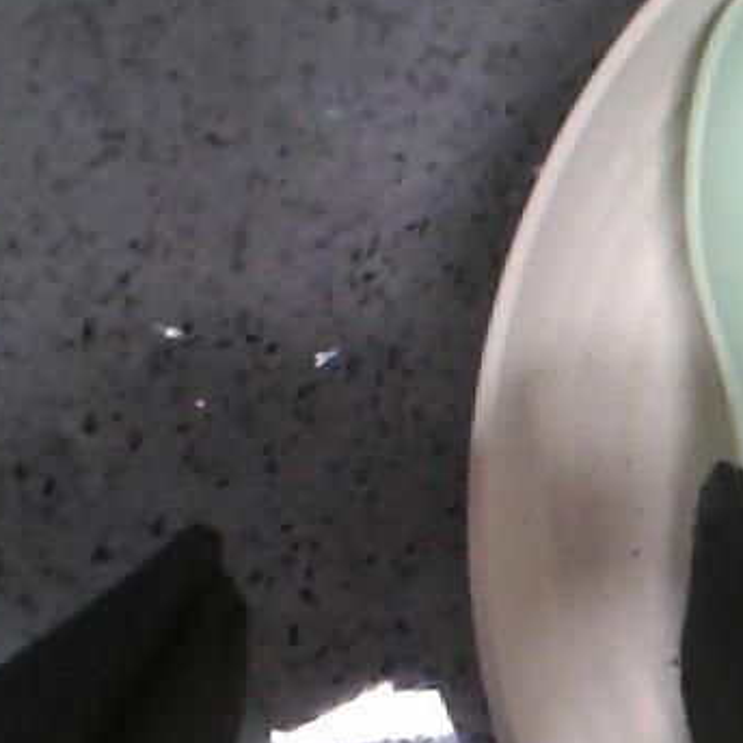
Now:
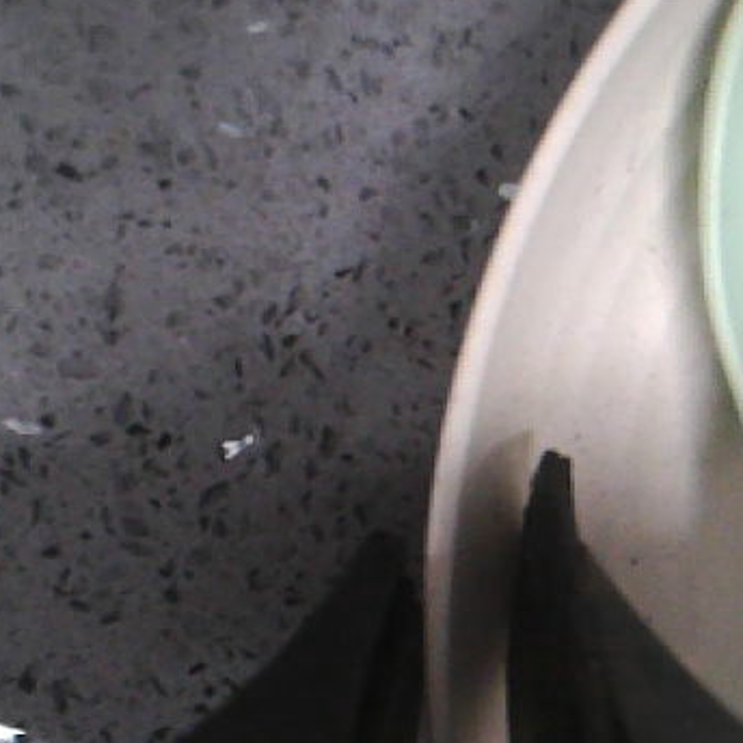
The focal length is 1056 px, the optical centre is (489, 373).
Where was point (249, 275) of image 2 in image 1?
[341, 224]
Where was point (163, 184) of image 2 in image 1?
[282, 152]
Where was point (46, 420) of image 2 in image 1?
[186, 326]
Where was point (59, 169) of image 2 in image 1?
[207, 137]
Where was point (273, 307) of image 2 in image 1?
[357, 250]
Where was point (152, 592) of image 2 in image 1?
[256, 465]
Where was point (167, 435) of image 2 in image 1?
[274, 344]
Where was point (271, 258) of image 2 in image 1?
[357, 212]
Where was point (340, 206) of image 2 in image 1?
[412, 175]
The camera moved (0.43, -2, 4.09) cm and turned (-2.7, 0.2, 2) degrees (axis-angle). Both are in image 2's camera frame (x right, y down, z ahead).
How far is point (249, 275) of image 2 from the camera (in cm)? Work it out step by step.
Same point in image 1: (341, 224)
Lens distortion: small
Without the rotation = (341, 224) rotated by (2.7, -0.2, -2) degrees = (330, 178)
Shift in y = 178 − 275 = -97 px
Pixels from centre = 178 − 373 = -195 px
Depth = (focal length × move down − pixels from centre × move ahead) / shift = (1056 × (-2) − (-195) × 4.09) / (-97) = (-2112 − (-797.55)) / (-97) = -1314.45 / (-97) = 13.6 cm
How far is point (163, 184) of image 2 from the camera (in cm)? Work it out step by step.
Same point in image 1: (282, 152)
Lens distortion: small
Without the rotation = (282, 152) rotated by (2.7, -0.2, -2) degrees = (267, 107)
Shift in x = 267 − 163 = 104 px
Pixels from centre = 267 − 489 = -222 px
Depth = (focal length × move right − pixels from centre × move ahead) / shift = (1056 × 0.43 − (-222) × 4.09) / 104 = (454.08 − (-907.98)) / 104 = 1362.06 / 104 = 13.1 cm
